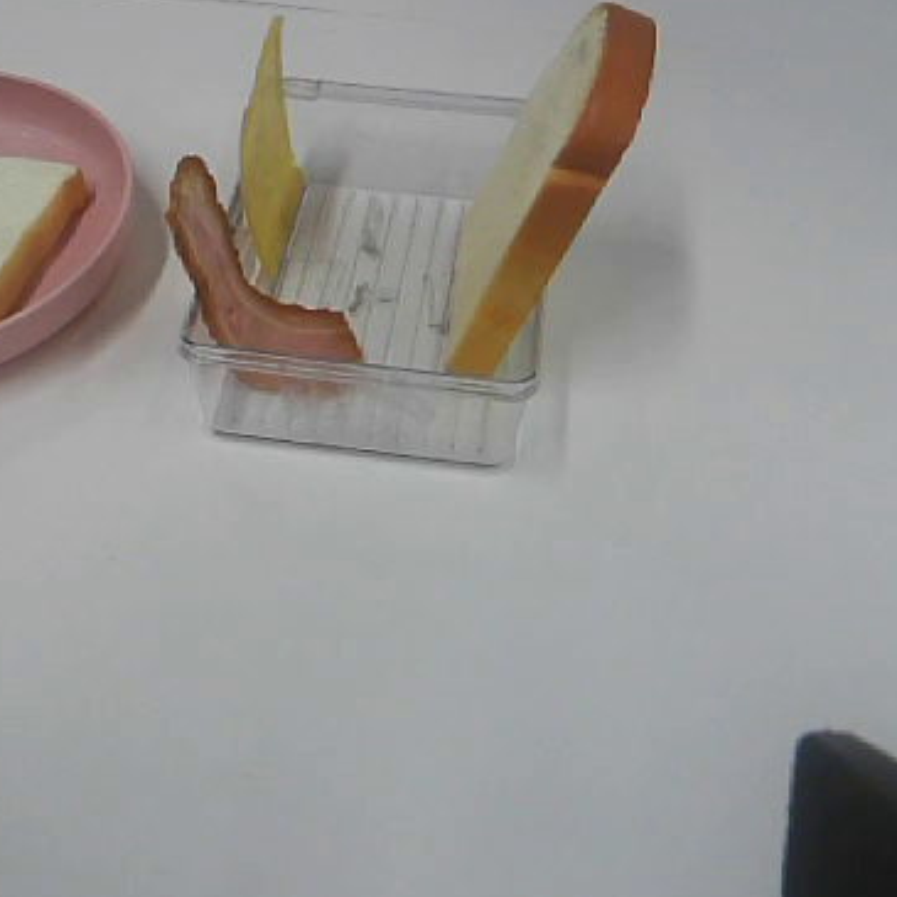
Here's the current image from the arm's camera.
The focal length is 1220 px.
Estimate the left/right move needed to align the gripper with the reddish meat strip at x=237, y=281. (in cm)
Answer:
3.8 left
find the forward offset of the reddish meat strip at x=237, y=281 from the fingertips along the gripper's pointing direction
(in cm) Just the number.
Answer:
36.7
